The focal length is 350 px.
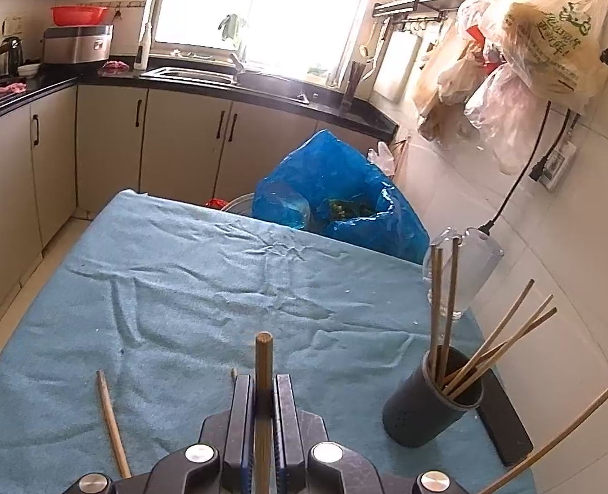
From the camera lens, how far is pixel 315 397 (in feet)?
1.187

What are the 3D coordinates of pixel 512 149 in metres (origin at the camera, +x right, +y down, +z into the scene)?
(0.479, -0.236, 0.667)

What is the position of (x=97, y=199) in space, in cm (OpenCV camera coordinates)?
(-104.2, -27.8, 153.9)

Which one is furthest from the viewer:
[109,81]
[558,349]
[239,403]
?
[109,81]

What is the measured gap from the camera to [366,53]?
164.6 centimetres

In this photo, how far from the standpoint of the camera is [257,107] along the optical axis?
4.521ft

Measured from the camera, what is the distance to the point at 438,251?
0.294m

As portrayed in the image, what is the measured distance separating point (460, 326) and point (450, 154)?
2.133 feet

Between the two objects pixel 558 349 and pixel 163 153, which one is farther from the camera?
pixel 163 153

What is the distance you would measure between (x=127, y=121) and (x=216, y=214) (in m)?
1.096

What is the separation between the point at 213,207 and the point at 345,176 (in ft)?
1.271

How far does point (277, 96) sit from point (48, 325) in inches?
52.34

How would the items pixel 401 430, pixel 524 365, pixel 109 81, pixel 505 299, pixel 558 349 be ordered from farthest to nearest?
1. pixel 109 81
2. pixel 505 299
3. pixel 524 365
4. pixel 558 349
5. pixel 401 430

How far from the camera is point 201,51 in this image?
1753 mm

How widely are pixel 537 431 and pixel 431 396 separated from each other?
403mm

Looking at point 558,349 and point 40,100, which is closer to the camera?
point 558,349

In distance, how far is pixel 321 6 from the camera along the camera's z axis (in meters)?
1.646

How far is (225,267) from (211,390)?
20.8 cm

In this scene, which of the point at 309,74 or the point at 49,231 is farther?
the point at 309,74

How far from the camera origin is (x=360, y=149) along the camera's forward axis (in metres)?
1.507

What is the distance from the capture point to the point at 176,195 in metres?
1.574

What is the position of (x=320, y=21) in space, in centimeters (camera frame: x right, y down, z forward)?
(13.7, -132.0, 169.8)

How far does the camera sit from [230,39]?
149.9 centimetres
